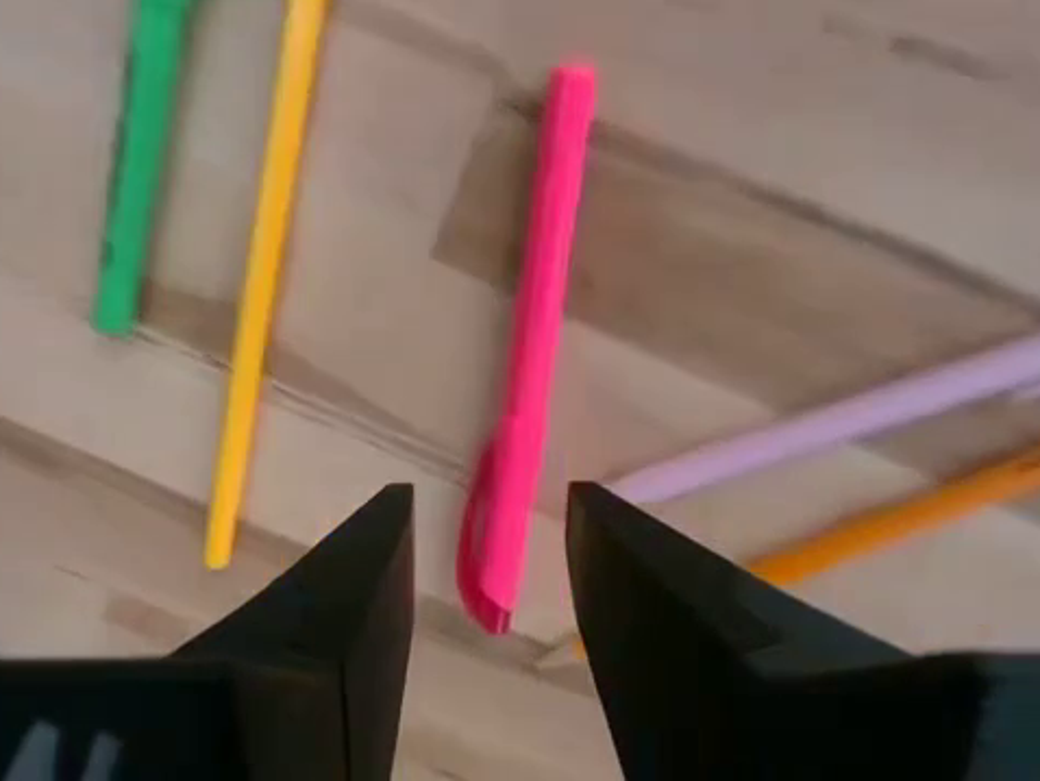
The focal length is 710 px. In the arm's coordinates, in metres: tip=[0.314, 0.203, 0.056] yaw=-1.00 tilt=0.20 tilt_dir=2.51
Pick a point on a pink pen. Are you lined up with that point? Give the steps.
Pink pen: pixel (527, 325)
Going straight down, the gripper lands at: (528, 366)
Error right in the picture ≈ -0.001 m
Error up in the picture ≈ 0.010 m
Picture right, in the arm's axes = (cos(yaw), sin(yaw)) = (cos(-1.00), sin(-1.00)) = (0.540, -0.841)
Picture up, in the arm's axes = (-sin(yaw), cos(yaw)) = (0.841, 0.540)
Move = error right * picture right + error up * picture up = -0.001 * (0.540, -0.841) + 0.010 * (0.841, 0.540) = (0.008, 0.006) m
Target = tip + move = (0.314, 0.203) + (0.008, 0.006) = (0.322, 0.209) m
Distance to move = sqrt(0.008^2 + 0.006^2) = 0.010 m
Lined up (within 0.02 m)? 0.010 < 0.02, so yes
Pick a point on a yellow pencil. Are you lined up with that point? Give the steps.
Yellow pencil: pixel (266, 281)
Going straight down, the gripper lands at: (528, 366)
Error right in the picture ≈ -0.061 m
Error up in the picture ≈ 0.018 m
Picture right, in the arm's axes = (cos(yaw), sin(yaw)) = (cos(-1.00), sin(-1.00)) = (0.540, -0.841)
Picture up, in the arm's axes = (-sin(yaw), cos(yaw)) = (0.841, 0.540)
Move = error right * picture right + error up * picture up = -0.061 * (0.540, -0.841) + 0.018 * (0.841, 0.540) = (-0.018, 0.061) m
Target = tip + move = (0.314, 0.203) + (-0.018, 0.061) = (0.296, 0.264) m
Distance to move = sqrt((-0.018)^2 + 0.061^2) = 0.064 m
Lined up (within 0.02 m)? 0.064 >= 0.02, so no
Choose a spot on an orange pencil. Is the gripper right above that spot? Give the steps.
Orange pencil: pixel (945, 503)
Going straight down, the gripper lands at: (528, 366)
Error right in the picture ≈ 0.099 m
Error up in the picture ≈ -0.029 m
Picture right, in the arm's axes = (cos(yaw), sin(yaw)) = (cos(-1.00), sin(-1.00)) = (0.540, -0.841)
Picture up, in the arm's axes = (-sin(yaw), cos(yaw)) = (0.841, 0.540)
Move = error right * picture right + error up * picture up = 0.099 * (0.540, -0.841) + (-0.029) * (0.841, 0.540) = (0.029, -0.099) m
Target = tip + move = (0.314, 0.203) + (0.029, -0.099) = (0.343, 0.104) m
Distance to move = sqrt(0.029^2 + (-0.099)^2) = 0.103 m
Lined up (within 0.02 m)? 0.103 >= 0.02, so no
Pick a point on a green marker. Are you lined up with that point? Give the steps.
Green marker: pixel (135, 175)
Going straight down, the gripper lands at: (528, 366)
Error right in the picture ≈ -0.086 m
Error up in the picture ≈ 0.042 m
Picture right, in the arm's axes = (cos(yaw), sin(yaw)) = (cos(-1.00), sin(-1.00)) = (0.540, -0.841)
Picture up, in the arm's axes = (-sin(yaw), cos(yaw)) = (0.841, 0.540)
Move = error right * picture right + error up * picture up = -0.086 * (0.540, -0.841) + 0.042 * (0.841, 0.540) = (-0.011, 0.095) m
Target = tip + move = (0.314, 0.203) + (-0.011, 0.095) = (0.303, 0.298) m
Distance to move = sqrt((-0.011)^2 + 0.095^2) = 0.096 m
Lined up (within 0.02 m)? 0.096 >= 0.02, so no
